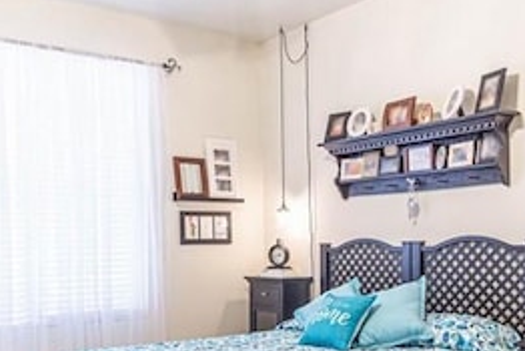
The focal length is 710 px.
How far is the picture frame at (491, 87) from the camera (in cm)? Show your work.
Edges: (496, 69), (487, 111)
Actual size ≈ 23.9 cm
Apparent size = sqrt((496 - 487)^2 + (111 - 69)^2) = 43 px
Depth = focal length * actual size / apparent size = 710 * 23.9 / 43 = 394.6 cm
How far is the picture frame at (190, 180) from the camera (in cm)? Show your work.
Edges: (190, 156), (190, 199)
Actual size ≈ 31.4 cm
Apparent size = 199 - 156 = 43 px
Depth = focal length * actual size / apparent size = 710 * 31.4 / 43 = 518.5 cm
